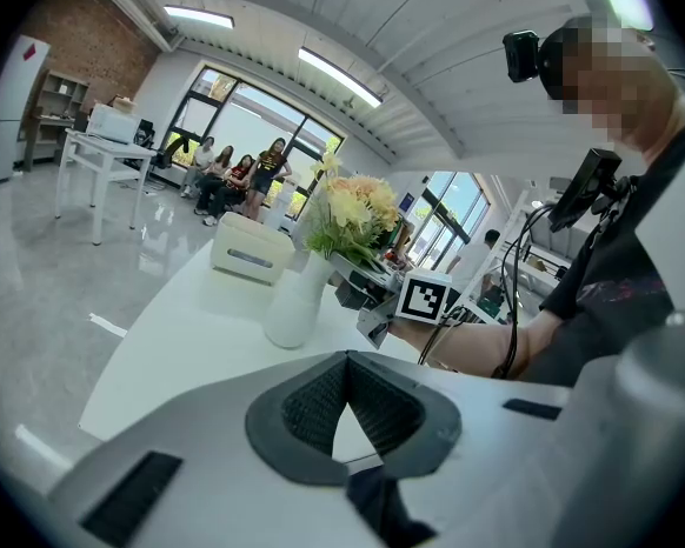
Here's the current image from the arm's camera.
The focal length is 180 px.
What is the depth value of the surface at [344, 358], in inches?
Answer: Close to 3.9in.
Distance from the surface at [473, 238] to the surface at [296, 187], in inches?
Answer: About 181.1in, straight-line.
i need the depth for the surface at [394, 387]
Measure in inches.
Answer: 2.8in.
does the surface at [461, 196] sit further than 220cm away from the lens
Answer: yes
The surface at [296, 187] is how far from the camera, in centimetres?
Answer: About 304.1cm.
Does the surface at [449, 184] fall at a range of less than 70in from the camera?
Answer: no
